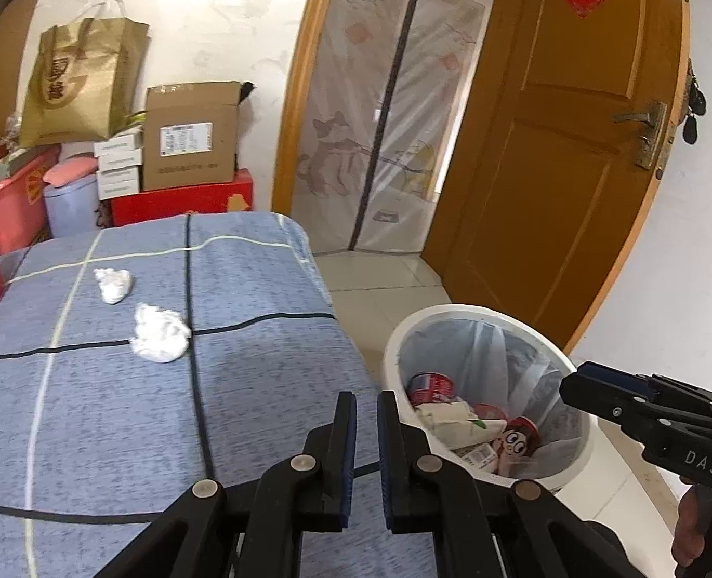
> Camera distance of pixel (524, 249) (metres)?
0.907 m
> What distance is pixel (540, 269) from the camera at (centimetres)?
82.1 cm
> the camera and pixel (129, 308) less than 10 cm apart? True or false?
false
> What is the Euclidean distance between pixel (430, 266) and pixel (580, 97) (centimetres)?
112.1 cm
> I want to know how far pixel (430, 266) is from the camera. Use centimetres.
161.8 cm
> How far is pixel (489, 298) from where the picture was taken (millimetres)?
1083 mm
